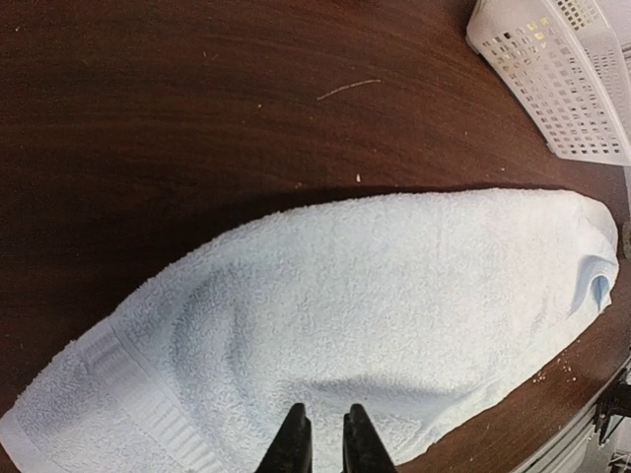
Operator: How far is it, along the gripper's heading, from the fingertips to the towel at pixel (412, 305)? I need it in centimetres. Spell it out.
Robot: Ten centimetres.
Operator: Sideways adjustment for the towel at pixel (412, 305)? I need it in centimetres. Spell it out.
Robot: Right by five centimetres.
